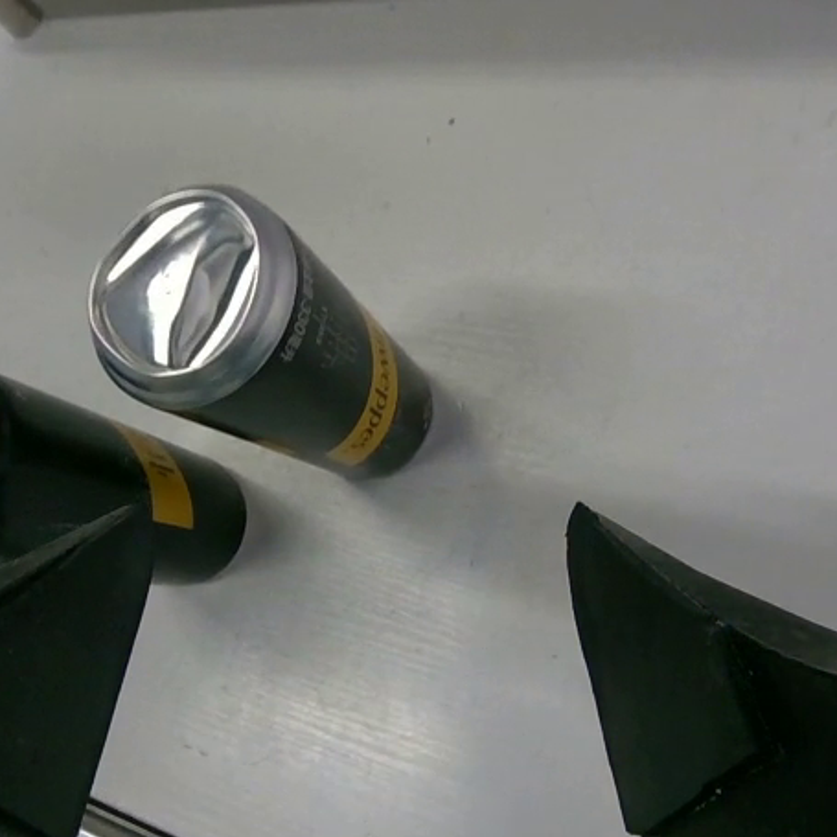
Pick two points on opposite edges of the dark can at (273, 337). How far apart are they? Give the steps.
Real span ≈ 5.2 cm
Edge pixels: (193, 418), (335, 277)
Span in the image = √((335 - 193)² + (418 - 277)²) = 200 px
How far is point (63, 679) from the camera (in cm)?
10.9
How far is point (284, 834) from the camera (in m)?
0.28
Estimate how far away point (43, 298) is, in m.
0.38
